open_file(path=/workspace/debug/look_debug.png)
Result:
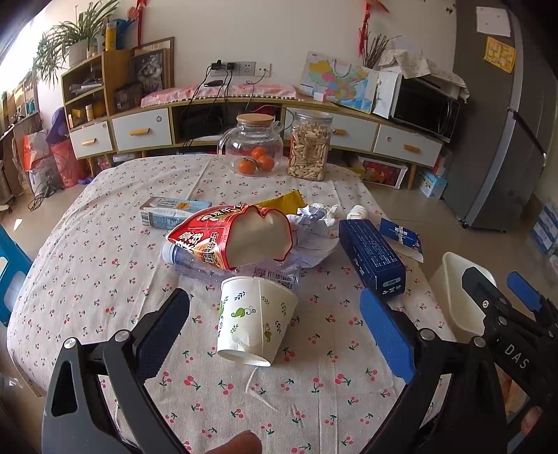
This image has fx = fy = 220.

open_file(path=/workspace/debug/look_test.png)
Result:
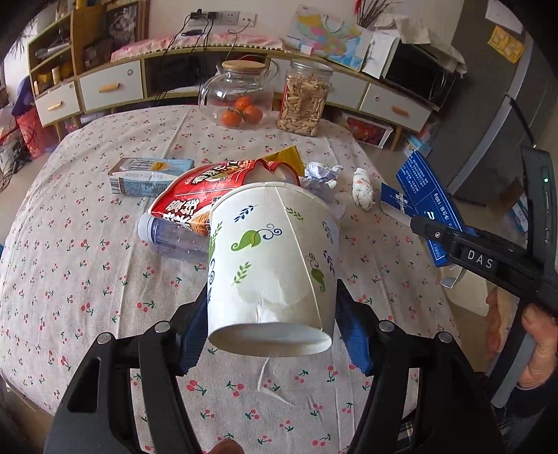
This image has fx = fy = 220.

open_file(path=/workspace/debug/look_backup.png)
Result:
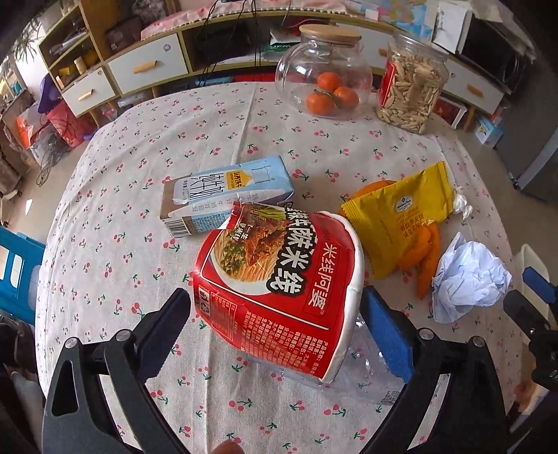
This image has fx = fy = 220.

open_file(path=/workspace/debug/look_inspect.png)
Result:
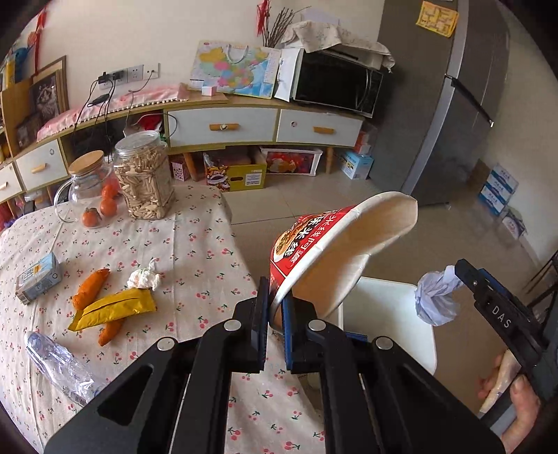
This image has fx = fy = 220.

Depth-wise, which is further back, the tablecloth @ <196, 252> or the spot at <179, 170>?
The more distant is the spot at <179, 170>.
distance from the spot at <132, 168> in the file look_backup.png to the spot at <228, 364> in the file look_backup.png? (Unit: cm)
approx 27.6cm
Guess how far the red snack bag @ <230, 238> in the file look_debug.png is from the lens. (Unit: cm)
Depth: 18.7cm.
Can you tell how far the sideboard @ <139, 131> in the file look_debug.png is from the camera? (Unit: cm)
It's 85.2cm away.
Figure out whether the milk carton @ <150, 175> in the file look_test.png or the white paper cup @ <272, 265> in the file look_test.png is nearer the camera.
That would be the white paper cup.
